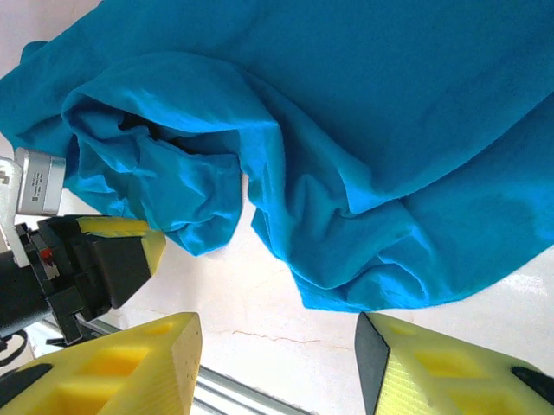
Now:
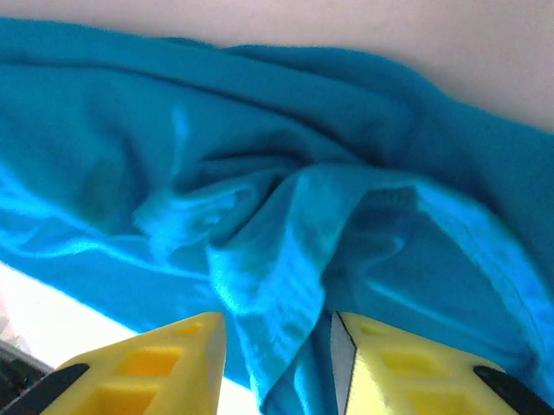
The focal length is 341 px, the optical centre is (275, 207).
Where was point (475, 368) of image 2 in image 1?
on the gripper
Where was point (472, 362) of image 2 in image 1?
on the gripper
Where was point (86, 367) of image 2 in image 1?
on the gripper
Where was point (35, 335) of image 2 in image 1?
[139, 309]
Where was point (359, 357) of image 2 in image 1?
on the gripper
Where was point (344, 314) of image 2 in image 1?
on the gripper
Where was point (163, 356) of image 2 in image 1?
on the gripper
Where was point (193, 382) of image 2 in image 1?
on the gripper
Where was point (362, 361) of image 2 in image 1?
on the gripper
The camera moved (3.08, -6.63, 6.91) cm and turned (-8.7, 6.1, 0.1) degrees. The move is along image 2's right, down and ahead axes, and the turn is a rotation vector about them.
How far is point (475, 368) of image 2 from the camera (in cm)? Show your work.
Match in image 1: it moves with the camera, so can't triangulate
Depth ≈ 6.2 cm
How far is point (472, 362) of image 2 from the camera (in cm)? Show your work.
Match in image 1: it moves with the camera, so can't triangulate
Depth ≈ 6.4 cm
